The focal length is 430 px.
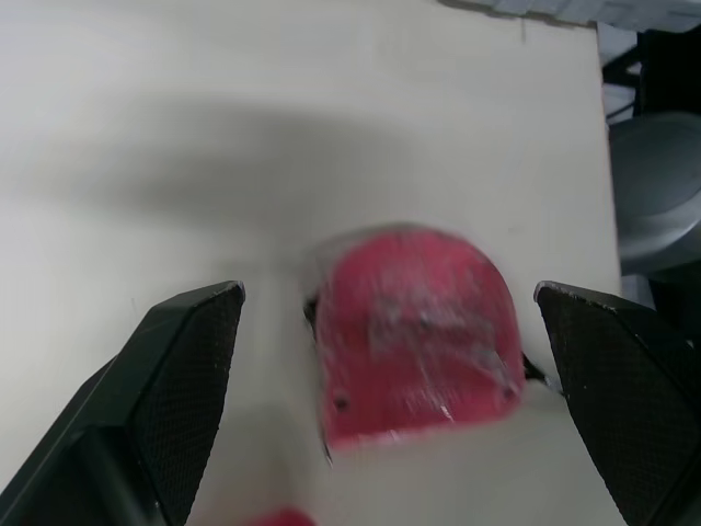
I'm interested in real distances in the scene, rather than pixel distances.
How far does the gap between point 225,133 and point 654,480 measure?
0.134 meters

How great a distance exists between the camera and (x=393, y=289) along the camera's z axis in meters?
0.105

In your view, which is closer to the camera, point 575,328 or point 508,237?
point 575,328

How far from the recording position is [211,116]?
0.137 meters

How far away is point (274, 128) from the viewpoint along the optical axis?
0.458 ft

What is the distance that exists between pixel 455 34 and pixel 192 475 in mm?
163

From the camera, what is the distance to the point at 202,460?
7.6 cm

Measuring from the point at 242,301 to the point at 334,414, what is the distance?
0.033m

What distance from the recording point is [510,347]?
10.6 centimetres

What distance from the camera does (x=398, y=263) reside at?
0.358ft

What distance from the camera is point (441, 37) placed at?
159 millimetres

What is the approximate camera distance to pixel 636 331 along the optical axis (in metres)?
0.070

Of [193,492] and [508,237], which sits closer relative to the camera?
[193,492]

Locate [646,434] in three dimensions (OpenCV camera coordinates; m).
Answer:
(0.045, 0.027, 0.066)

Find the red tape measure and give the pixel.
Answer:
[416,330]

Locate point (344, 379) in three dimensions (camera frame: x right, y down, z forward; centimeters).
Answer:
(-0.2, 2.7, 9.7)

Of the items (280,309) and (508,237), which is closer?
(280,309)

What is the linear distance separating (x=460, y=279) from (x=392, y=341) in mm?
27
